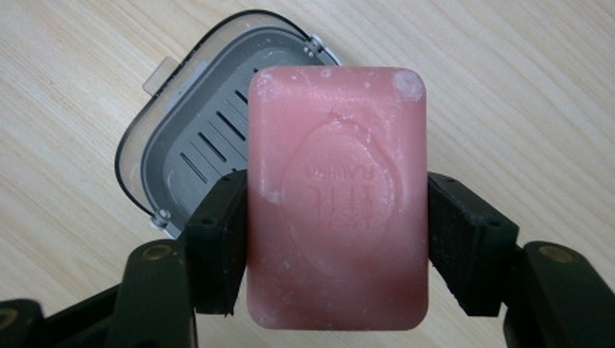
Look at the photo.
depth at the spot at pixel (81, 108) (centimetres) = 21.2
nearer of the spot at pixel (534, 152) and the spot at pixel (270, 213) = spot at pixel (270, 213)
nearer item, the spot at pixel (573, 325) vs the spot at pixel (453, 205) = spot at pixel (573, 325)
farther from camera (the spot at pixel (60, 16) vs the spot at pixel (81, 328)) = spot at pixel (60, 16)
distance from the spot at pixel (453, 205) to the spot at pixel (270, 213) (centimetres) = 4.7
